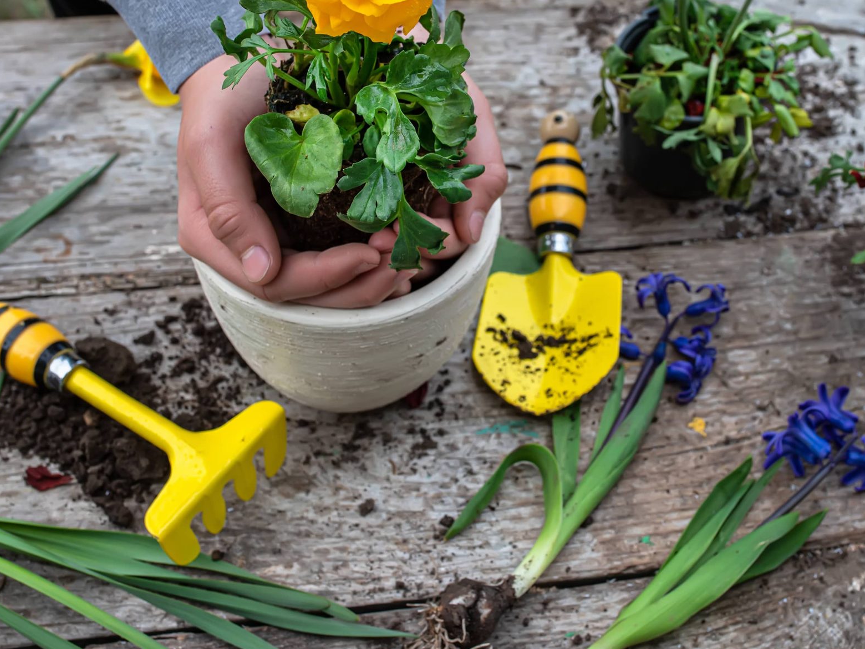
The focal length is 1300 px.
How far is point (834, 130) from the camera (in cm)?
84.3
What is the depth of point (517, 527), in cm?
67.6
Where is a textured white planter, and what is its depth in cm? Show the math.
Location: (356, 338)
Endpoints: (240, 354), (478, 306)
Size in the image = sqrt((478 - 240)^2 + (354 - 306)^2) = 243 px
Physical size ≈ 11.8 cm
Distance from the camera = focal length * physical size / size in the image = 1300 * 11.8 / 243 = 63.1 cm
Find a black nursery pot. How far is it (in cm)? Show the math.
Location: (656, 157)
Endpoints: (629, 25), (670, 197)
Size in the image = sqrt((670 - 629)^2 + (197 - 25)^2) = 177 px
Physical size ≈ 10.8 cm
Distance from the camera = focal length * physical size / size in the image = 1300 * 10.8 / 177 = 79.3 cm
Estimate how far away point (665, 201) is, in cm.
81.4
